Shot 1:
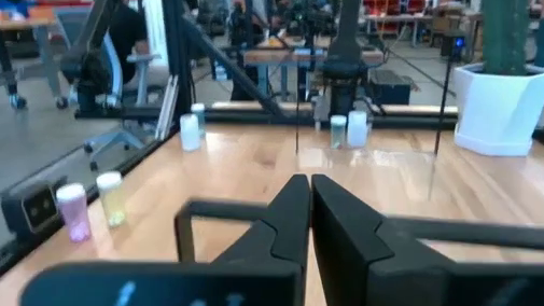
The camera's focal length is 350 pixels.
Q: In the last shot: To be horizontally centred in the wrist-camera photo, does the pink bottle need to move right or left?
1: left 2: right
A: 2
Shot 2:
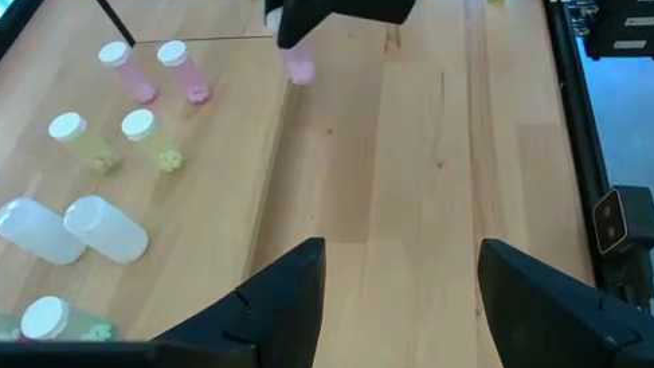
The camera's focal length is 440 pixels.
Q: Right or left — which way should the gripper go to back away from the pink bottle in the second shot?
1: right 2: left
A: 1
